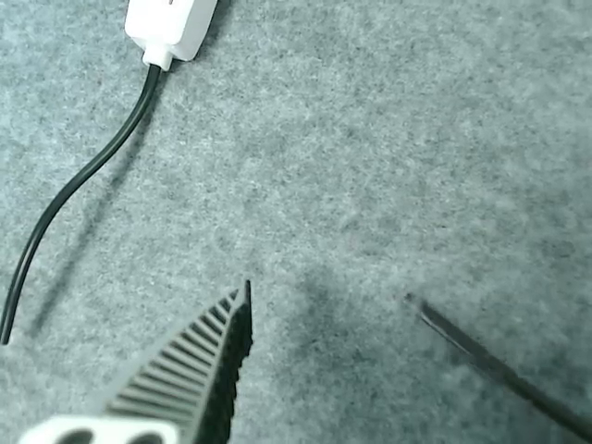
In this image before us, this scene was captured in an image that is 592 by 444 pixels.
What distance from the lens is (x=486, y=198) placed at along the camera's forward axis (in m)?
0.153

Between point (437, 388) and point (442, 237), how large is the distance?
5.2 cm

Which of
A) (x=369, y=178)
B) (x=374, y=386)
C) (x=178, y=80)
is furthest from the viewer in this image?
(x=178, y=80)

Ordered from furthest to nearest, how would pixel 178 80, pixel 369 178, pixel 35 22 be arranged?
pixel 35 22
pixel 178 80
pixel 369 178

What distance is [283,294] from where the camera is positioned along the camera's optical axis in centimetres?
15.4

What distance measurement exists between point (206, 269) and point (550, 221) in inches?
4.97

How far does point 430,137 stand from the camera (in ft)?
0.531

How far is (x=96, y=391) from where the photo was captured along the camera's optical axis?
155mm

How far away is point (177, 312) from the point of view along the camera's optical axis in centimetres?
15.8

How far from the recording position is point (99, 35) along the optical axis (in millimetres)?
201

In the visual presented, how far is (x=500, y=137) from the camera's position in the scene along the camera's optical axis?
0.158 meters

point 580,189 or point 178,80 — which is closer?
point 580,189

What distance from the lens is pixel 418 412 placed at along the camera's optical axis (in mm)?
137

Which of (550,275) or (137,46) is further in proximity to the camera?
(137,46)

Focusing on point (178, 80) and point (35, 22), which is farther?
point (35, 22)

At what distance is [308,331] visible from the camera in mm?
149

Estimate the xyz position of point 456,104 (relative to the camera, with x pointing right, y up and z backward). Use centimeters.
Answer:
(6.3, 4.6, -16.4)

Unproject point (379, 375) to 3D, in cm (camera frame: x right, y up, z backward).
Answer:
(2.9, -5.1, -14.2)

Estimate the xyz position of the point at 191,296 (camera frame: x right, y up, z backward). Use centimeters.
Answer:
(-3.9, -2.8, -15.9)

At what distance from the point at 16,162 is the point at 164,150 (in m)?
0.070

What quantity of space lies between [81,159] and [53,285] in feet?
0.181

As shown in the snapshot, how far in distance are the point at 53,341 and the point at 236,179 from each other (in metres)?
0.095

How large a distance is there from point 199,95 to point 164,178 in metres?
0.041
